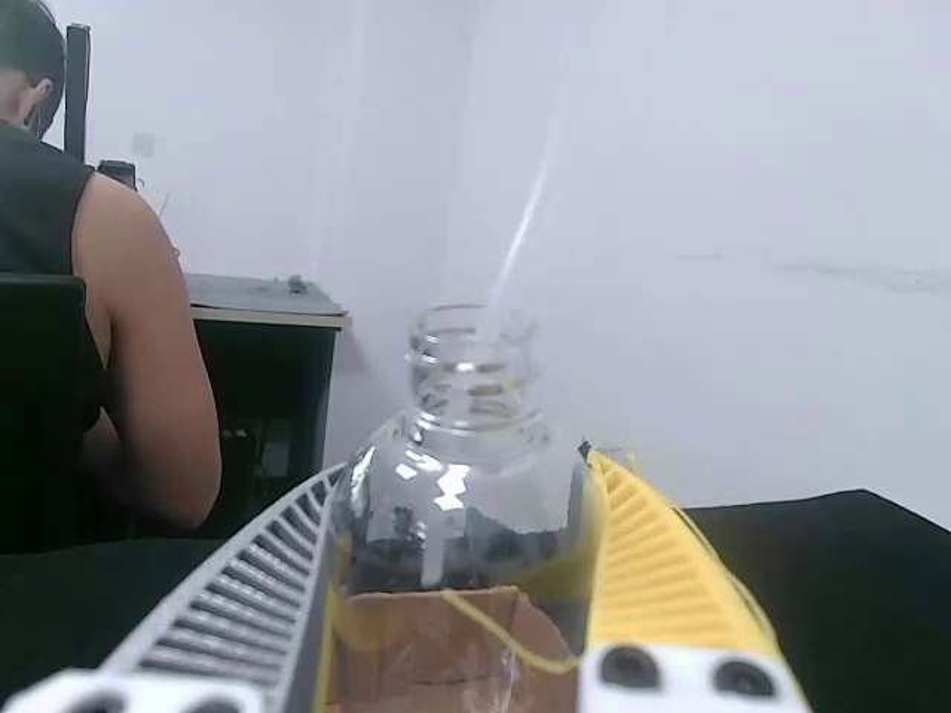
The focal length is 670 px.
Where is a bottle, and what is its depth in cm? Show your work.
Position in the image: (467, 513)
Endpoints: (330, 509), (598, 509)
Span in the image = 598 - 330 = 268 px
True span ≈ 4.3 cm
Depth = focal length × true span / span in the image = 670 × 4.3 / 268 = 10.8 cm
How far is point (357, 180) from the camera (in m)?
1.662
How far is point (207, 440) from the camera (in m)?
0.702
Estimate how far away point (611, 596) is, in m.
0.096
